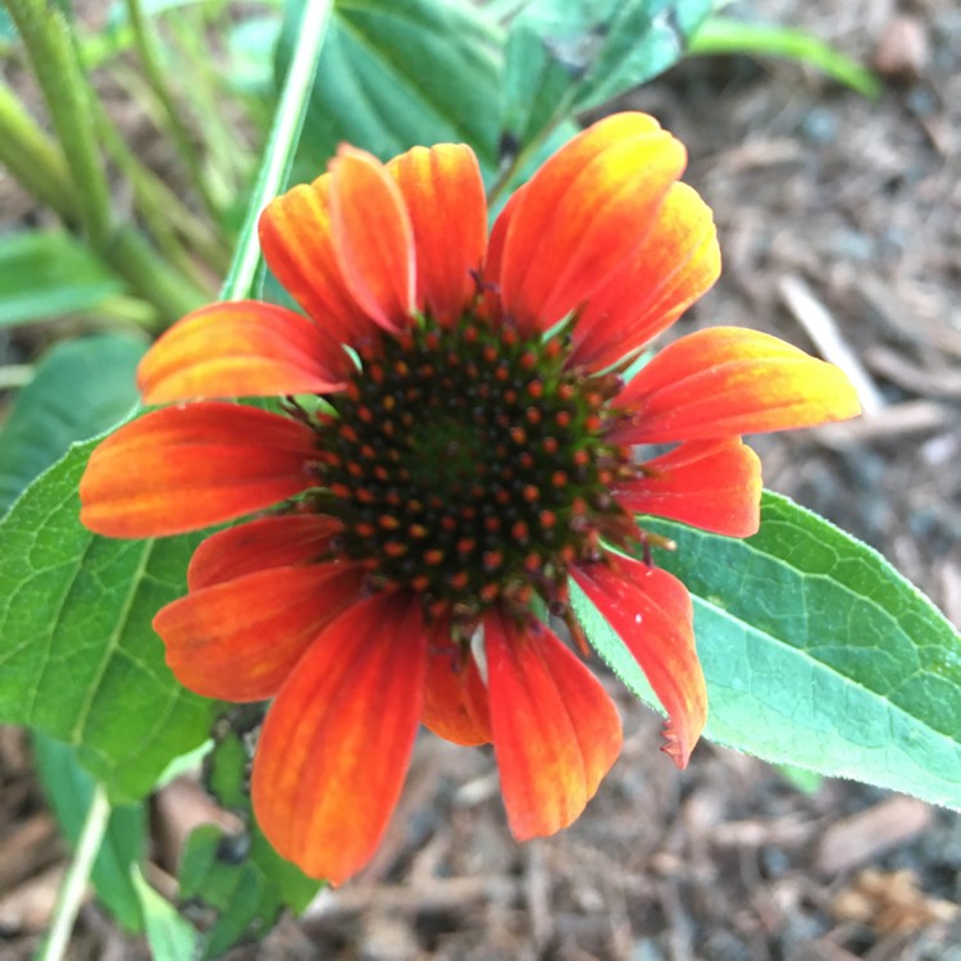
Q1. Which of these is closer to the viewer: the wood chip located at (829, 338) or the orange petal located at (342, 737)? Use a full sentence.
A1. From the camera's viewpoint, the closer of the wood chip located at (829, 338) and the orange petal located at (342, 737) is the orange petal.

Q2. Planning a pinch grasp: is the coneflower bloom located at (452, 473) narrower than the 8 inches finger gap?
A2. yes

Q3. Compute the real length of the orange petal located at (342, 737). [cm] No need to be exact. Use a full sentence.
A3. From one end to the other, the orange petal located at (342, 737) is roughly 3 centimeters.

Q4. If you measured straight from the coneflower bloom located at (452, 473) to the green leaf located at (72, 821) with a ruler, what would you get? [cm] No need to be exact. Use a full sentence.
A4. distance from the coneflower bloom located at (452, 473) to the green leaf located at (72, 821) is roughly 10 centimeters

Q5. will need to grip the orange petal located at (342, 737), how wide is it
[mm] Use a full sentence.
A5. The orange petal located at (342, 737) has a width of 15 millimeters.

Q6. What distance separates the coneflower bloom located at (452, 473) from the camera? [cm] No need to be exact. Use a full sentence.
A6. The depth of the coneflower bloom located at (452, 473) is 17 centimeters.

